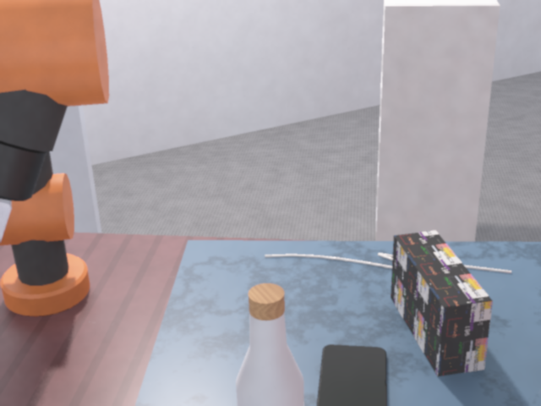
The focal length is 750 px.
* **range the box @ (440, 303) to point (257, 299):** 29.8 cm
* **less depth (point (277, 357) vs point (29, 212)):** Point (277, 357)
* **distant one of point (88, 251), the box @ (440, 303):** Point (88, 251)
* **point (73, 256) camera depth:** 107.1 cm
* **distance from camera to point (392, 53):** 206.4 cm
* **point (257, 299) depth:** 61.4 cm
